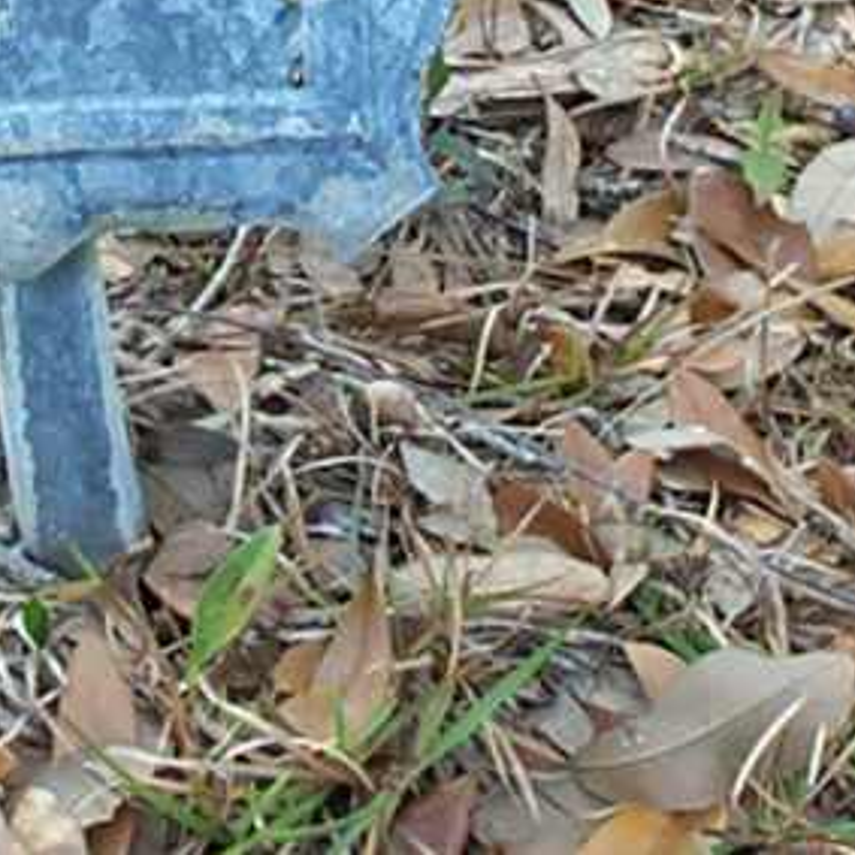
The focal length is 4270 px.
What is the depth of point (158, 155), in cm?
95.5
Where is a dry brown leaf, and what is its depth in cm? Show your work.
Position in the image: (720, 729)
Edges: (584, 787), (853, 672)
Span in the image = √((853 − 584)² + (787 − 672)²) = 293 px
Real span ≈ 7.0 cm
Depth = focal length × real span ÷ span in the image = 4270 × 7.0 ÷ 293 = 102.0 cm
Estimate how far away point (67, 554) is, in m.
1.059
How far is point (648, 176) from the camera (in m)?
1.213
